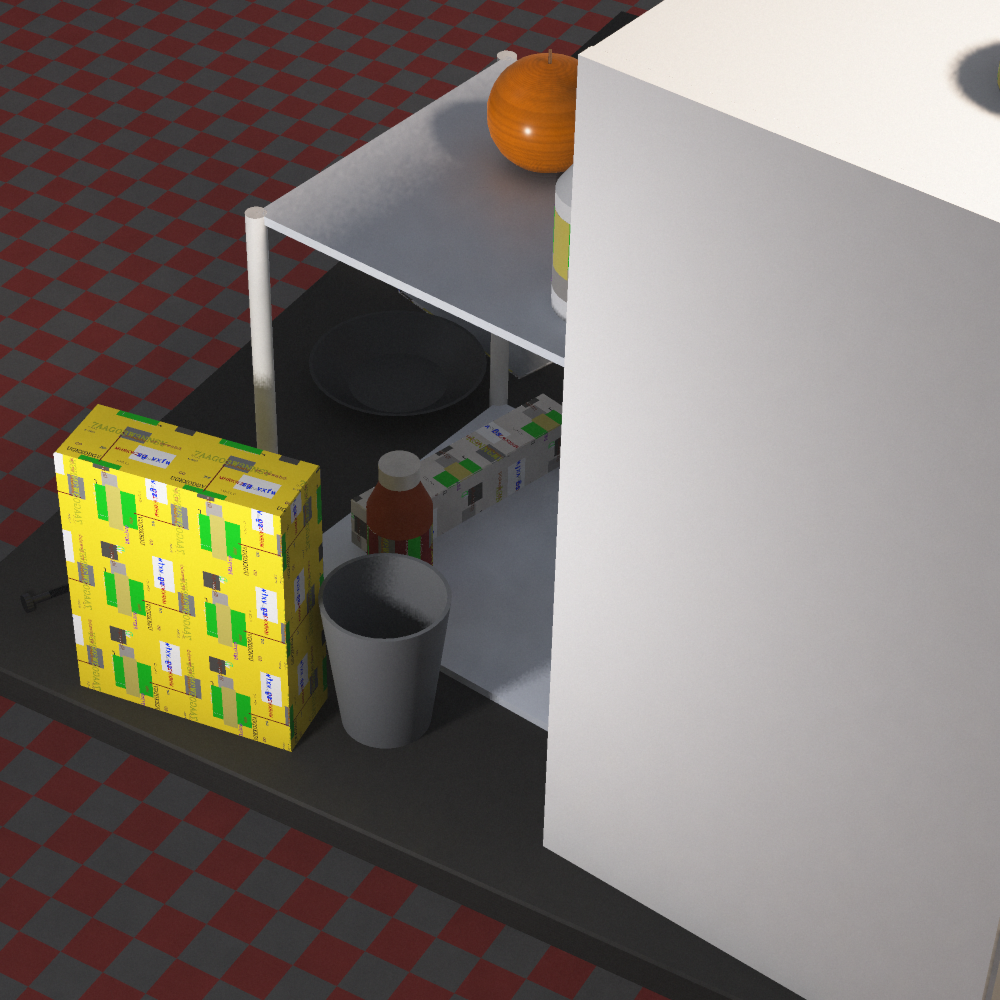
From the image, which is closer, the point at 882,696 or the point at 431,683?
the point at 882,696

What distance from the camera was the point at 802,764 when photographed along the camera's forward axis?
148.4cm

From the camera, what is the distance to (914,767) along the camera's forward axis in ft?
4.674

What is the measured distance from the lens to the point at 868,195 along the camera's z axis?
4.062ft

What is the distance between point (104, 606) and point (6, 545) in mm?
1655

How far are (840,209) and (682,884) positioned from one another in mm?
534

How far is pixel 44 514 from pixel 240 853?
68.1 centimetres

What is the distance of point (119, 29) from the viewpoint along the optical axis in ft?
14.491

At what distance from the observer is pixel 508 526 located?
1.936m

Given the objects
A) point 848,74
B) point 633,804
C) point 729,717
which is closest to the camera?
point 848,74

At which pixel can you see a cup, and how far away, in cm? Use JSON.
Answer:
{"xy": [391, 669], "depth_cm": 169.8}

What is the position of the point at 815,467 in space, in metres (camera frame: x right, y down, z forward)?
(0.169, -0.017, 1.355)

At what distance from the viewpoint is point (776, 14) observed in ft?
4.428

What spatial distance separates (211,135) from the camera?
4.152 meters

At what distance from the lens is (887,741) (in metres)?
1.428

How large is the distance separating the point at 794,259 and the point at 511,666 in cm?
59.7

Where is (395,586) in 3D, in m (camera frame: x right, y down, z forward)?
(-0.072, 0.060, 1.758)

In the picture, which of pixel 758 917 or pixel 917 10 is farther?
pixel 758 917
